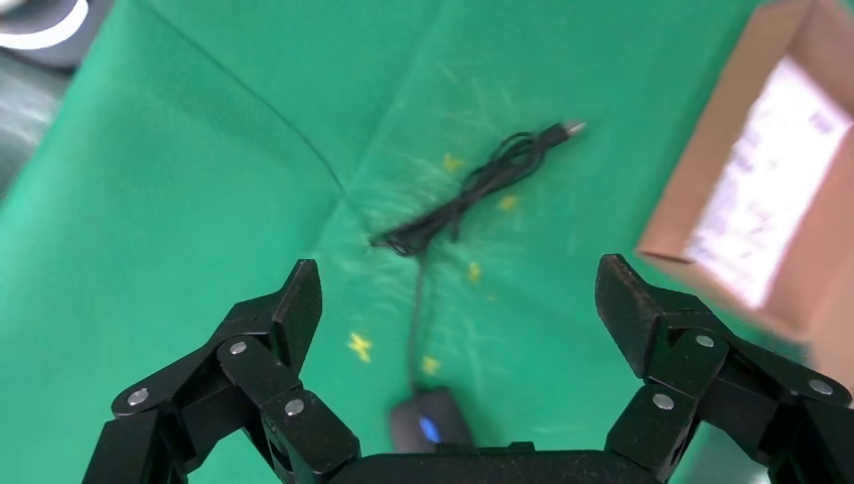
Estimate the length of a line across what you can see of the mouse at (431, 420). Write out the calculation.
Real size ≈ 5.7 cm
Endpoints: (390, 427), (462, 415)
Apparent size = √((462 - 390)² + (427 - 415)²) = 73 px
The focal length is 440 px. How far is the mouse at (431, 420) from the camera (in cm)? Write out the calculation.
Depth = focal length · real size / apparent size = 440 · 5.7 / 73 = 34.4 cm
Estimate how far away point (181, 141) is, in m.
0.254
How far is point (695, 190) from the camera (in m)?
0.367
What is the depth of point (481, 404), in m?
0.357
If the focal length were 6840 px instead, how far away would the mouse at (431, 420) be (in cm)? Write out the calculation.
Depth = focal length · real size / apparent size = 6840 · 5.7 / 73 = 534.1 cm
